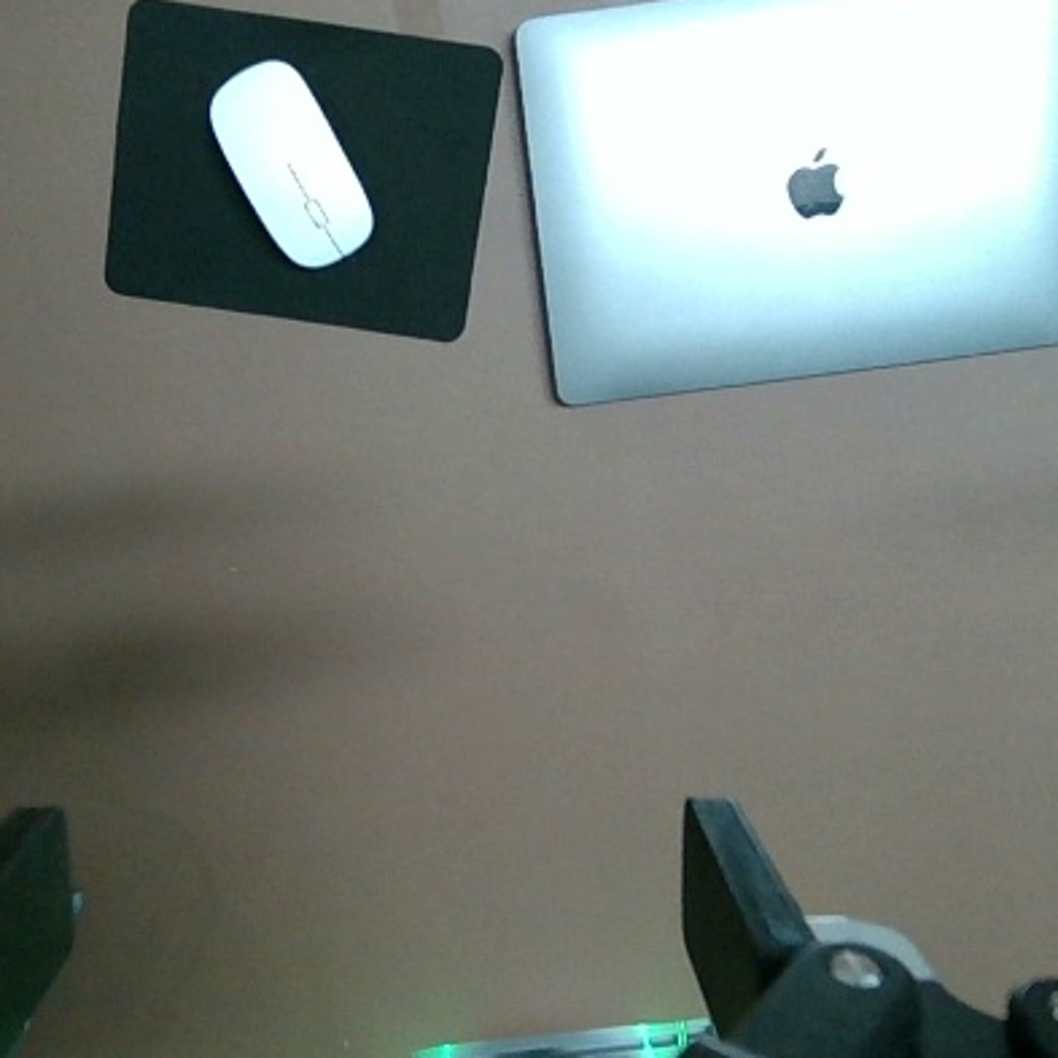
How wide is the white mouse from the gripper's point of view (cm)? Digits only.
5.5
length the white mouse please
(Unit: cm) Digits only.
11.2
